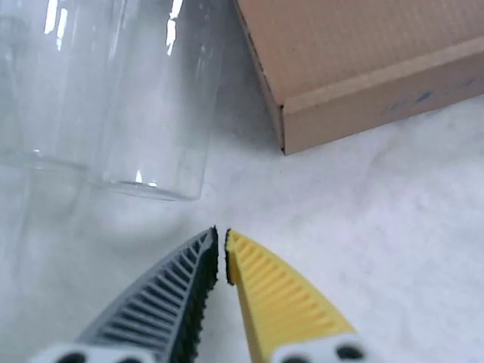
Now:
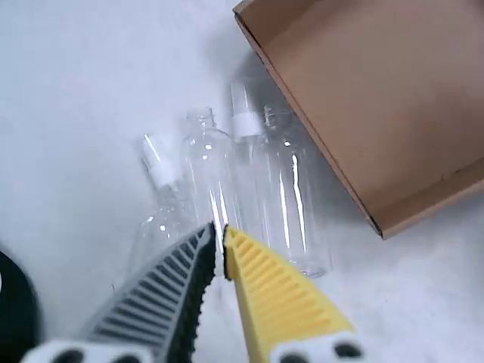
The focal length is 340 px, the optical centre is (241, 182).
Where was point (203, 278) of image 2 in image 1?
on the gripper
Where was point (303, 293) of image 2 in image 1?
on the gripper
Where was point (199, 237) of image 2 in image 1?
on the gripper
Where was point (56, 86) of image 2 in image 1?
out of view
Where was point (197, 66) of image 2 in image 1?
out of view
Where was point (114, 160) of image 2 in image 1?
out of view
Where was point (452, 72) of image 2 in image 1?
out of view
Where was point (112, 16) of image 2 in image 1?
out of view
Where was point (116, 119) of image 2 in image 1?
out of view
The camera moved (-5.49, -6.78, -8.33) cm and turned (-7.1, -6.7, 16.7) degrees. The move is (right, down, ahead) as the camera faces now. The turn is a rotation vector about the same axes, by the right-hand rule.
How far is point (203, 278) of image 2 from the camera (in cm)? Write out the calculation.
Match in image 1: it moves with the camera, so can't triangulate
Depth ≈ 11.1 cm
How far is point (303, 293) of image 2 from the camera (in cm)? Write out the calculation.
Match in image 1: it moves with the camera, so can't triangulate
Depth ≈ 9.8 cm
